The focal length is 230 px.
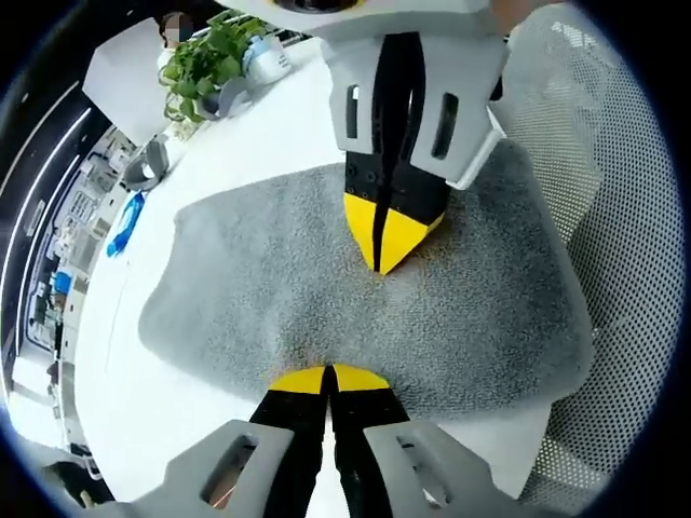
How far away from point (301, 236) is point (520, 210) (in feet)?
0.53

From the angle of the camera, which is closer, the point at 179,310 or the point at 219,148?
the point at 179,310

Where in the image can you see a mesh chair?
[626,216]

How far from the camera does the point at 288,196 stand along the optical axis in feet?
0.63

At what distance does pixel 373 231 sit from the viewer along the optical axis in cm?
12.1

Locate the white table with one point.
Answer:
(140, 399)

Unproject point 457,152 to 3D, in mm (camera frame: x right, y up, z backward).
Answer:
(45, 41, -71)

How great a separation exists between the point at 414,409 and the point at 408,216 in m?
0.10

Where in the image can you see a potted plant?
[209, 60]

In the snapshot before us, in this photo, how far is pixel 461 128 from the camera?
0.208 ft

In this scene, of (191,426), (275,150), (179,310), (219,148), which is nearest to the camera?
(191,426)

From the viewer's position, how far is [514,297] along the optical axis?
10.0cm

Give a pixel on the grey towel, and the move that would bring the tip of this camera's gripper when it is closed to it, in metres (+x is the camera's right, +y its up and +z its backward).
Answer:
(269, 282), offset (-0.046, 0.036, -0.031)

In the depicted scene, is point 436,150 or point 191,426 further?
point 191,426

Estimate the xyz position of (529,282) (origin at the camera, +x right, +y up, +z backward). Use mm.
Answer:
(113, -12, -99)

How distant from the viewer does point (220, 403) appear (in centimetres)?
13.1

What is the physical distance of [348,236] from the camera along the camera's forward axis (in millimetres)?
152

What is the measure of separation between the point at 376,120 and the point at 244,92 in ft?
1.68

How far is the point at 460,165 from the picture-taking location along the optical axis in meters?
0.07

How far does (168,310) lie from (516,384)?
0.943ft

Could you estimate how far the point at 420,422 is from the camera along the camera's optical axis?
0.06 meters
